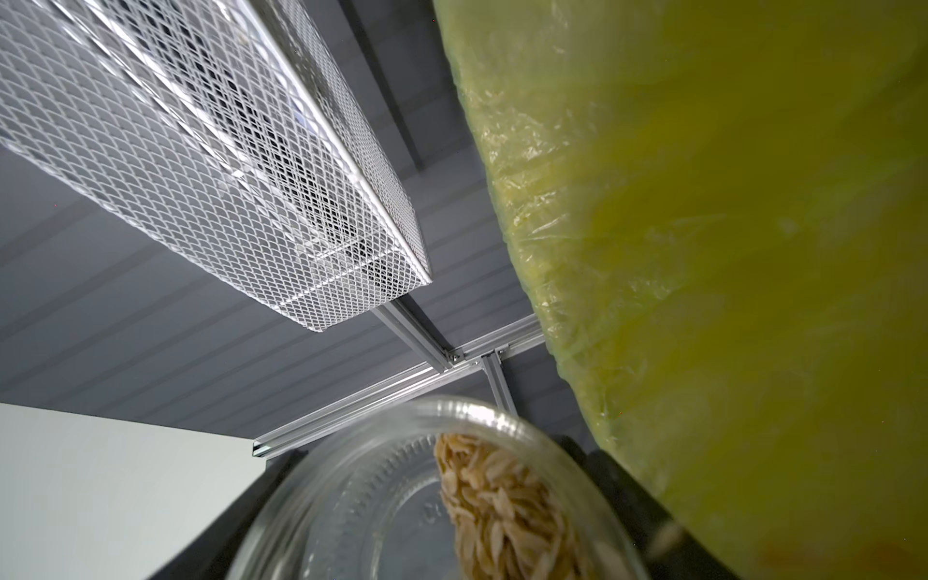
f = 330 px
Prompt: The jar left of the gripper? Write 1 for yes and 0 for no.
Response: 1

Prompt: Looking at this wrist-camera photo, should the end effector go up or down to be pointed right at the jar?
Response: down

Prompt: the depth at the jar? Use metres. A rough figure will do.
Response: 0.09

